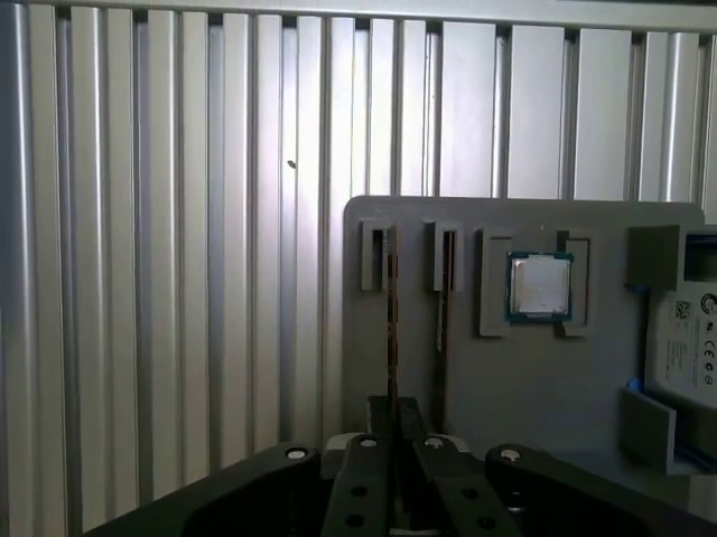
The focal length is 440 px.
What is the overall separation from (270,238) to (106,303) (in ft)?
0.319

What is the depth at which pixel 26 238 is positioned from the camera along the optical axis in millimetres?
238

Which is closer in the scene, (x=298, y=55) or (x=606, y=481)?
(x=606, y=481)

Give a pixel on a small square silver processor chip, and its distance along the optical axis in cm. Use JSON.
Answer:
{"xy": [541, 285], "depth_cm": 23.4}

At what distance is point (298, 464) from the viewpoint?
0.102 m

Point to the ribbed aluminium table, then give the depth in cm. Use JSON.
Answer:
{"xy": [168, 281], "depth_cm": 24.3}

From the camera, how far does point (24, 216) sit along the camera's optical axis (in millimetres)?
237

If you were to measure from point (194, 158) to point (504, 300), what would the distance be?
0.185 metres

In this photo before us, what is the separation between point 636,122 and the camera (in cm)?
25.3

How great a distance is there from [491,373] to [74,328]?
0.765 feet

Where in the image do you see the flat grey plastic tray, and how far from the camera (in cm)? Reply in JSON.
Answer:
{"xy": [527, 391], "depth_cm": 24.9}

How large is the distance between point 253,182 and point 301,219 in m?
0.033

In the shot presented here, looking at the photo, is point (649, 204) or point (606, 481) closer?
point (606, 481)

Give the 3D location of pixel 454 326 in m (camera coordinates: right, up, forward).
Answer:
(0.052, -0.029, 0.244)

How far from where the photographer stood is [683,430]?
220mm

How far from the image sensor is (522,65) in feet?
0.808

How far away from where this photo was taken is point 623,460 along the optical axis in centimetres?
25.5

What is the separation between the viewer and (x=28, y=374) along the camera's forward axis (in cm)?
24.2

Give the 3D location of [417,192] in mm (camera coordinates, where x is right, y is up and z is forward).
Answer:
(32, 45, 247)
